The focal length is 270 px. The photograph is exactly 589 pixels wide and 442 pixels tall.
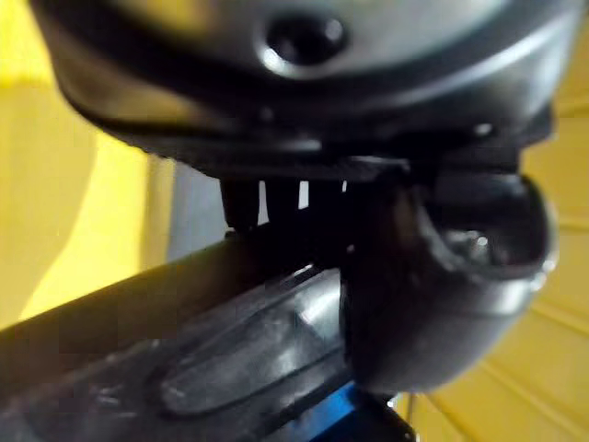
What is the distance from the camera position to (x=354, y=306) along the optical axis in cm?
7.0

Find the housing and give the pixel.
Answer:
[184, 369]

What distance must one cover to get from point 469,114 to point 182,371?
0.08 metres

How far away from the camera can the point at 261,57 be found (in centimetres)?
4.5

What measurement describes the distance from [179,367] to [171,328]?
0.035 feet

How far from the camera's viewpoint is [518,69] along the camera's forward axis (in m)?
0.04

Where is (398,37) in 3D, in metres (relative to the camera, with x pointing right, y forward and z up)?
(0.014, 0.043, 0.031)

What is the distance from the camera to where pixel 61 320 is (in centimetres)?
6.7

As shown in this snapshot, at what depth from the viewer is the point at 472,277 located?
0.04m

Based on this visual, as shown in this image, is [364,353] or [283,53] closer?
[283,53]

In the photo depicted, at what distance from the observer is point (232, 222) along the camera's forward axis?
0.11 metres

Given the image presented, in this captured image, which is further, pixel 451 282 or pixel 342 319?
pixel 342 319

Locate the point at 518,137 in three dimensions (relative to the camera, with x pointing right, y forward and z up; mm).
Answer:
(41, 52, 19)

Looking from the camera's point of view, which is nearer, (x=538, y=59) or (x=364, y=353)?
(x=538, y=59)

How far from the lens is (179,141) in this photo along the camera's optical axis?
53 millimetres

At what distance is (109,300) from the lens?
71 millimetres

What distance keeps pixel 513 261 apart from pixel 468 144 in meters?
0.02

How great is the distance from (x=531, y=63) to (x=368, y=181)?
34 millimetres
